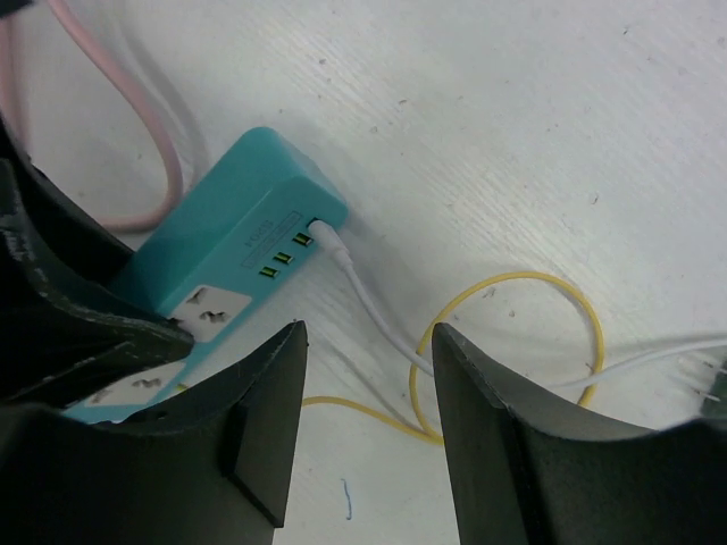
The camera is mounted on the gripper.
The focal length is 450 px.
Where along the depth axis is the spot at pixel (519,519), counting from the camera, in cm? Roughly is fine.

approx. 7 cm

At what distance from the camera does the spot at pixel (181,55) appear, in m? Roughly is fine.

approx. 0.22 m

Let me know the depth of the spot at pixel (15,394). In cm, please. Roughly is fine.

approx. 14 cm

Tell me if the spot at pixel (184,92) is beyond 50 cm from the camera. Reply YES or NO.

NO

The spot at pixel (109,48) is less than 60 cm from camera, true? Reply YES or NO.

YES

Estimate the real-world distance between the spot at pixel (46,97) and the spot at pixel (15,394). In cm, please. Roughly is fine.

approx. 18 cm

